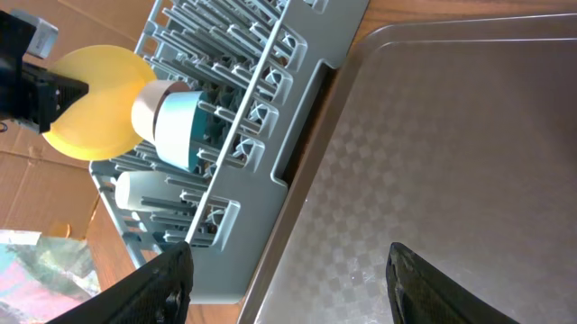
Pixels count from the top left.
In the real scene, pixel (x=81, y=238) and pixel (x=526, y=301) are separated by 102.0 centimeters, point to point.
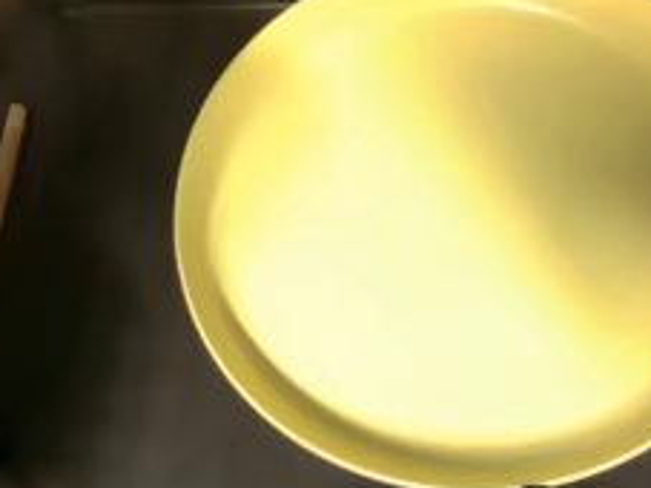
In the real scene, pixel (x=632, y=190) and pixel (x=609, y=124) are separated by 2.4 centimeters, point to point.
